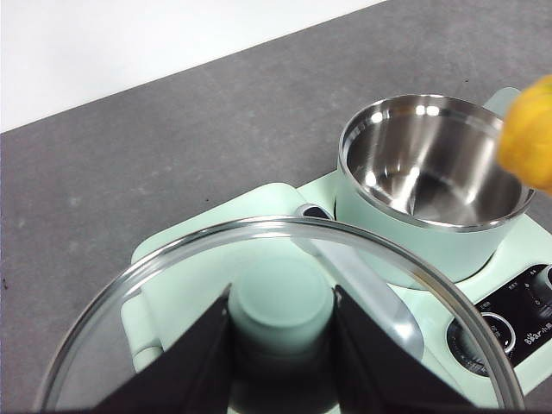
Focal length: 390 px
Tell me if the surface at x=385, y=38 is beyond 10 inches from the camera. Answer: Yep
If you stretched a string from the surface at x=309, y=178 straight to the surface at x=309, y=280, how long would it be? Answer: About 409 millimeters
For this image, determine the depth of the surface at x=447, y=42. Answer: About 702 millimeters
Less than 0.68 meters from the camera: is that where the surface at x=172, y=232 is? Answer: Yep
